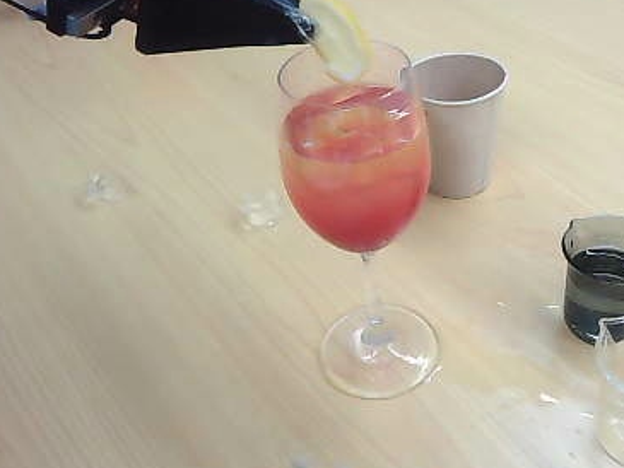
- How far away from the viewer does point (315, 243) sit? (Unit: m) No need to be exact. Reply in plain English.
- The distance between the lens and point (315, 243) is 0.58 metres.
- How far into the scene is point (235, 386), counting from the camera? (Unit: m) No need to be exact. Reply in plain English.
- The range from the camera to point (235, 386) is 0.49 metres.
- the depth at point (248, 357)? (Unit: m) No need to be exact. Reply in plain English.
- From where the picture was taken, point (248, 357) is about 0.51 metres away.
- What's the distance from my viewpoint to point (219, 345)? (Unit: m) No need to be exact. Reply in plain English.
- In this image, the depth of point (219, 345) is roughly 0.52 metres.
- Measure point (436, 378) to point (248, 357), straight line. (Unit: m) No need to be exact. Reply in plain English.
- Taking depth into account, point (436, 378) and point (248, 357) are 0.12 metres apart.
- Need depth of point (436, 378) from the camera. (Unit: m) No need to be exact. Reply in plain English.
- The image puts point (436, 378) at a depth of 0.47 metres.
